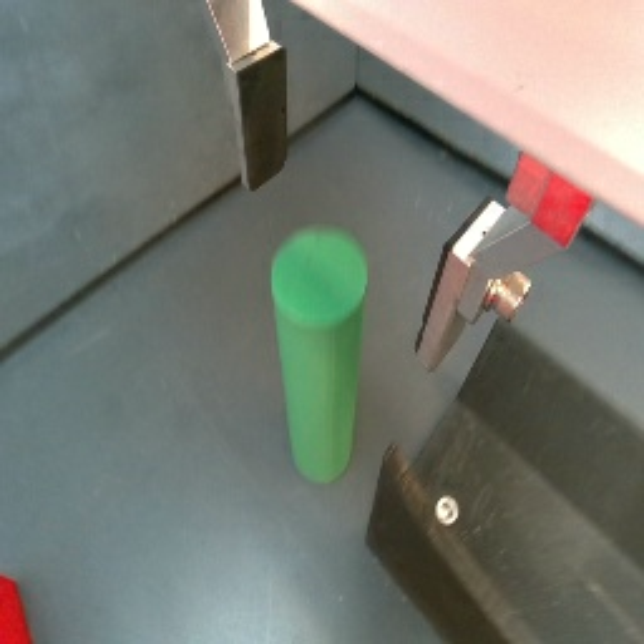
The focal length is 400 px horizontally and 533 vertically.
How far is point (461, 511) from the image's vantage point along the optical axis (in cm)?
18.7

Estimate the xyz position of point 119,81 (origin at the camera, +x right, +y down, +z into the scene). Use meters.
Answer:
(-0.132, -0.124, 0.265)

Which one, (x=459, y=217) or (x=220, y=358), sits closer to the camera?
(x=220, y=358)

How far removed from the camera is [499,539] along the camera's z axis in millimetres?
180

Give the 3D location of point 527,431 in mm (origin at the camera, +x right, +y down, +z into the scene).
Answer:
(107, 40, 196)

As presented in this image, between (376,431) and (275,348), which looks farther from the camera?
(275,348)

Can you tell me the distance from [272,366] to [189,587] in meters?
0.097

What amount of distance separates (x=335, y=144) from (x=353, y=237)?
88 millimetres

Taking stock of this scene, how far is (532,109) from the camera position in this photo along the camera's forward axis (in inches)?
2.47

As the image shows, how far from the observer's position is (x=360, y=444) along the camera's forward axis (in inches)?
8.33

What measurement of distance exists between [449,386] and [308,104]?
0.730 ft

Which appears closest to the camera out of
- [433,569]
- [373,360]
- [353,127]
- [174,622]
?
[433,569]

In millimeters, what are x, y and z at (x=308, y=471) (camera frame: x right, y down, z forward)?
(-3, 55, 198)

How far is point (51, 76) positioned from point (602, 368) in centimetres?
36.2

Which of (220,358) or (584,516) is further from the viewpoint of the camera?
(220,358)

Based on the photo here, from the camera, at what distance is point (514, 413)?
19.9 cm

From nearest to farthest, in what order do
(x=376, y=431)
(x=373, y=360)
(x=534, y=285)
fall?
1. (x=376, y=431)
2. (x=373, y=360)
3. (x=534, y=285)

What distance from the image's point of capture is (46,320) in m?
0.250

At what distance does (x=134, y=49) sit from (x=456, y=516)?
0.972 ft

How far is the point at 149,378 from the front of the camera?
0.234m

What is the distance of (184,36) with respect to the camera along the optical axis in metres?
0.286

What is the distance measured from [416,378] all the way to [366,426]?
0.126ft

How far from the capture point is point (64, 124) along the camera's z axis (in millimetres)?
250
